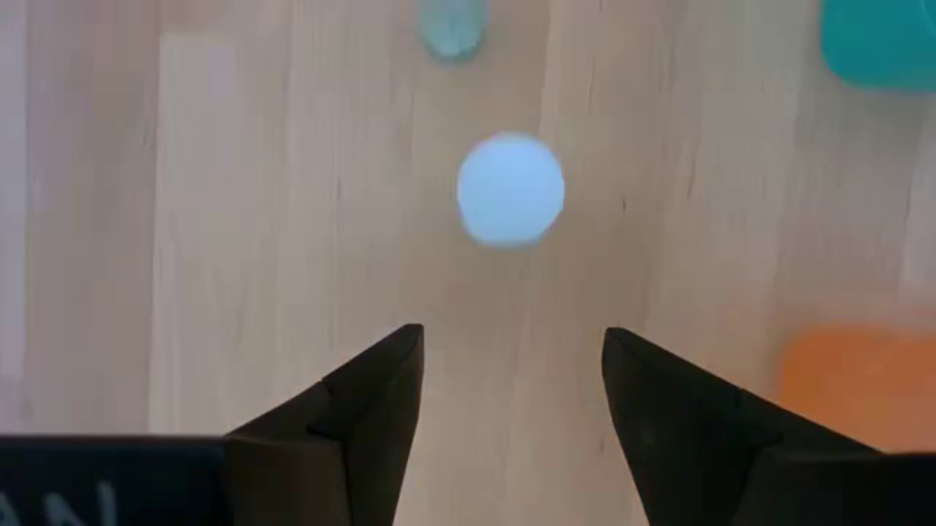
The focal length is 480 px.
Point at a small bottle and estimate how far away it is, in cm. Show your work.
Location: (449, 22)
Edge pixels: (420, 30), (484, 30)
Span in the image = 484 − 420 = 64 px
True span ≈ 2.3 cm
Depth = focal length × true span ÷ span in the image = 480 × 2.3 ÷ 64 = 17.2 cm
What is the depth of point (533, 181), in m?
0.118
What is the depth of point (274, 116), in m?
0.176
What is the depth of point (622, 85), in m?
0.177
